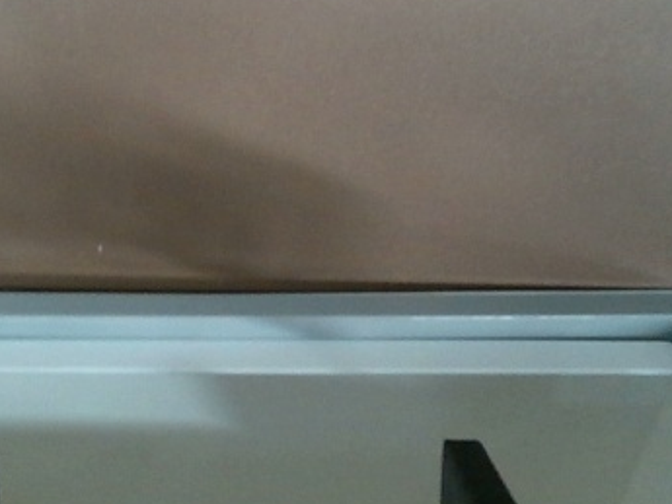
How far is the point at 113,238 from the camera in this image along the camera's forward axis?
0.204 m

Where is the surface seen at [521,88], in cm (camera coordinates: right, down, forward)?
(4.4, -4.0, 18.5)

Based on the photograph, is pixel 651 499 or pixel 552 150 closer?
pixel 552 150

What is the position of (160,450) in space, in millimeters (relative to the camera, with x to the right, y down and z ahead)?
(-48, 54, 205)

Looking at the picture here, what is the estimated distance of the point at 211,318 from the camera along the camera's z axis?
0.202 metres

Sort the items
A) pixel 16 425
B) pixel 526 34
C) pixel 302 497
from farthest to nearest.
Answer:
1. pixel 302 497
2. pixel 16 425
3. pixel 526 34

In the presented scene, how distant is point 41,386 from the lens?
0.630ft

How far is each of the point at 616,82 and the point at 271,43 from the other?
84mm

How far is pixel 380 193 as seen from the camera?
0.657ft

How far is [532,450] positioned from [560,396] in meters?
0.019

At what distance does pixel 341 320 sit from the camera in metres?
0.205

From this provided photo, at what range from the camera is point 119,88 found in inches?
7.06

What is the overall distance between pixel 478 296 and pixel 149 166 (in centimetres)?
9.7

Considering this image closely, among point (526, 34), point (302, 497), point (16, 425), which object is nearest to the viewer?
point (526, 34)

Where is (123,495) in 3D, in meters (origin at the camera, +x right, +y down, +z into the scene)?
(-0.060, 0.068, 0.212)

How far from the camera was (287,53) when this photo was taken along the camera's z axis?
6.95 inches

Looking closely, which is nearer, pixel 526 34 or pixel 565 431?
pixel 526 34

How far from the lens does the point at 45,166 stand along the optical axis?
0.190 meters

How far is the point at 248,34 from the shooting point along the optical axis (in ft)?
0.568

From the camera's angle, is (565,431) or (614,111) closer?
(614,111)

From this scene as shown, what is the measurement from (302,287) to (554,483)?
8.9cm

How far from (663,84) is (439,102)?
5.4 cm
